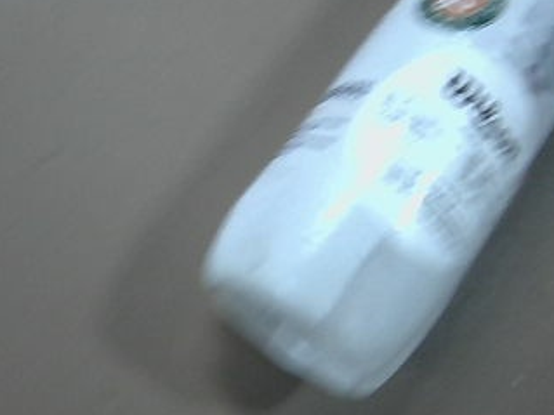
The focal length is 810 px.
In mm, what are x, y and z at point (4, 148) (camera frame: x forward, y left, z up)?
(283, 97, 21)

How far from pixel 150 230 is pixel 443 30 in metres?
0.124

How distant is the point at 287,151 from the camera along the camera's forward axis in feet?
0.894

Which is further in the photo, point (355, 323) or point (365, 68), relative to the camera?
point (365, 68)

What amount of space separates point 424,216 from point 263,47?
10.9 centimetres

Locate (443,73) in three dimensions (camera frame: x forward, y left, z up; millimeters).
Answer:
(266, -54, 44)

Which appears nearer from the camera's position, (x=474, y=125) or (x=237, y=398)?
(x=474, y=125)

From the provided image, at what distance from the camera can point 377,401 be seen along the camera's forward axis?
0.999ft

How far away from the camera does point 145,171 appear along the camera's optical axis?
29.7 centimetres

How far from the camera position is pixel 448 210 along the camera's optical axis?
0.255 metres

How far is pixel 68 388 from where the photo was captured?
0.273m

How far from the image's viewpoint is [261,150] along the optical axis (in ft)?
1.024

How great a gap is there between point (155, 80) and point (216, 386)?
11.6cm

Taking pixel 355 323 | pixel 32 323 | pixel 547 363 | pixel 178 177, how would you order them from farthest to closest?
pixel 547 363 > pixel 178 177 > pixel 32 323 > pixel 355 323

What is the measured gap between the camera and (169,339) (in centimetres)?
28.6

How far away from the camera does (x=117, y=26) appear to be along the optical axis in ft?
1.000

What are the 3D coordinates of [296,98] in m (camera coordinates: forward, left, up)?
(0.321, -0.007, 0.043)

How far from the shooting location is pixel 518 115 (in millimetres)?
270

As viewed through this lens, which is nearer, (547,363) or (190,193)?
(190,193)

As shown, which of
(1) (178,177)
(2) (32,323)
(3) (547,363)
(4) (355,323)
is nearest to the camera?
(4) (355,323)

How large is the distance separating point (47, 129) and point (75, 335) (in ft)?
0.245

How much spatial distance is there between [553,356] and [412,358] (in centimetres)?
6.2

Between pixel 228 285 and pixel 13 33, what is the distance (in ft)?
0.416
